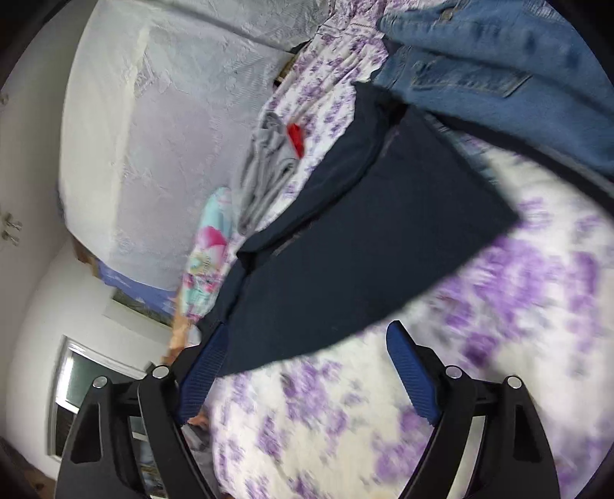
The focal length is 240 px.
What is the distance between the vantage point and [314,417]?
0.150 metres

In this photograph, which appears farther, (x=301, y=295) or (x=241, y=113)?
(x=241, y=113)

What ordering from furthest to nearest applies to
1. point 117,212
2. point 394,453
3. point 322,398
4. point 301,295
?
point 117,212, point 301,295, point 322,398, point 394,453

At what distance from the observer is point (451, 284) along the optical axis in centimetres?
10.0

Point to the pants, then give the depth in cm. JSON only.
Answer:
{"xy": [365, 249], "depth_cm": 16.9}

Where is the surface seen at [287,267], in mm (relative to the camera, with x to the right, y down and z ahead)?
(-25, 6, 276)

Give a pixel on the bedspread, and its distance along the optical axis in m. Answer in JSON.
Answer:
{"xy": [499, 307], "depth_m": 0.074}

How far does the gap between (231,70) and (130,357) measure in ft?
7.028

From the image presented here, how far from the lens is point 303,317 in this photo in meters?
0.215

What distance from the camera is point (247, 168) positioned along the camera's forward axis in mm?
513

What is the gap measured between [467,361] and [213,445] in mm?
433

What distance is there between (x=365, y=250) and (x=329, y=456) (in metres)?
0.149

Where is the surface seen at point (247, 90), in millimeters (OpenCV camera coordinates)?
(-189, -535, 578)

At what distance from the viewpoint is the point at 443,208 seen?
113mm

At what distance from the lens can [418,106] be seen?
0.142 metres

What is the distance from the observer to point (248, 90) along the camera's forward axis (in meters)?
0.578

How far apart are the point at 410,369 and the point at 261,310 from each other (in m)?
0.244

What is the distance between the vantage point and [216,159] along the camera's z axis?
809mm

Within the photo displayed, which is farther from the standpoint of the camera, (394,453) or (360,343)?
(360,343)
